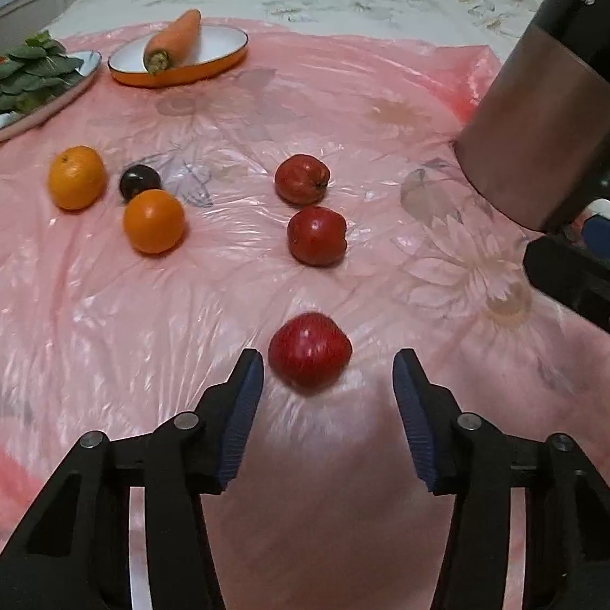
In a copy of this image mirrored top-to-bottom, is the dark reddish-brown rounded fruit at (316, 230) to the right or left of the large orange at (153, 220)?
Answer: right
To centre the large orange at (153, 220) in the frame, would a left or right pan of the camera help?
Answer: left
